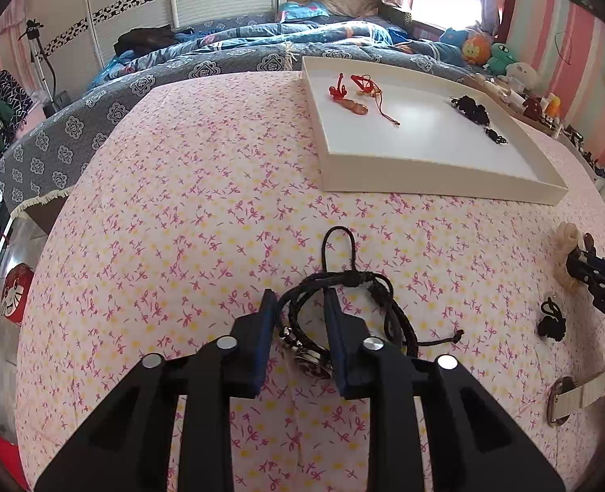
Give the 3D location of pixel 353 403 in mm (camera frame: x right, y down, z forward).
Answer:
(25, 78, 103)

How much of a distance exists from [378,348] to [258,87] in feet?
1.06

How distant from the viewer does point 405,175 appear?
161mm

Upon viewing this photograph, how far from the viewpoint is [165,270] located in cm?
13.6

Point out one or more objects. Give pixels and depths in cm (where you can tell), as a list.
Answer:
- black braided bracelet (351,301)
- white tray (431,180): 16.5 cm
- pink floral bedspread (187,204): 16.4 cm

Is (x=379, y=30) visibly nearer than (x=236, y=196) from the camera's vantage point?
No

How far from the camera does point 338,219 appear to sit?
162 millimetres

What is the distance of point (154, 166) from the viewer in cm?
18.6

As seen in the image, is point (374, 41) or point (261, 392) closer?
point (261, 392)

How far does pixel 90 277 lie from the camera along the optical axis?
12.7 centimetres

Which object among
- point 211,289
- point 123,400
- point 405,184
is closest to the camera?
point 123,400

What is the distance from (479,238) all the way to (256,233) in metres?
0.17

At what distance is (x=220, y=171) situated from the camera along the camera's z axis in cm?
18.3

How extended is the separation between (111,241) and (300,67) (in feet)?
1.97

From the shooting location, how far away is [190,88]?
0.928 ft

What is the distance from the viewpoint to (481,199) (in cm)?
18.4

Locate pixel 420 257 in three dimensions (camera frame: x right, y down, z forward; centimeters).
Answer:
(7.7, 0.8, 14.9)

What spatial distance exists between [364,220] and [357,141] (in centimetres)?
9.3
